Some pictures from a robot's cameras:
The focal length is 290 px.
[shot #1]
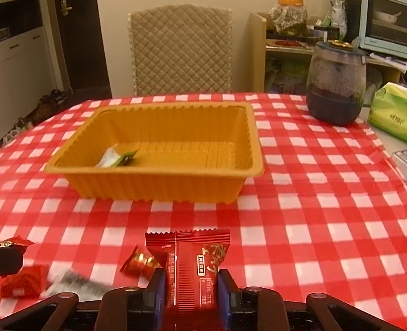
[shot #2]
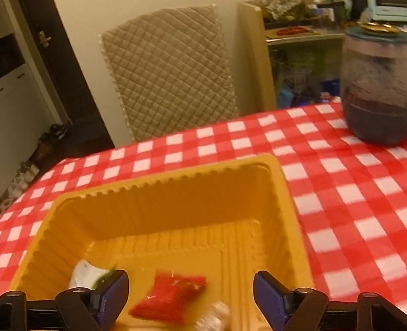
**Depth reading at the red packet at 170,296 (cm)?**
23cm or so.

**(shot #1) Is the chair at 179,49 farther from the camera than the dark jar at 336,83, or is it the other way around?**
The chair is the farther one.

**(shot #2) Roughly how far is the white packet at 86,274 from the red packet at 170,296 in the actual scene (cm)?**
Approximately 11cm.

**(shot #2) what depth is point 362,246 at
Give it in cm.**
It's roughly 26cm from the lens.

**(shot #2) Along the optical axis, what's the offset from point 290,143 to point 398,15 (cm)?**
by 37cm

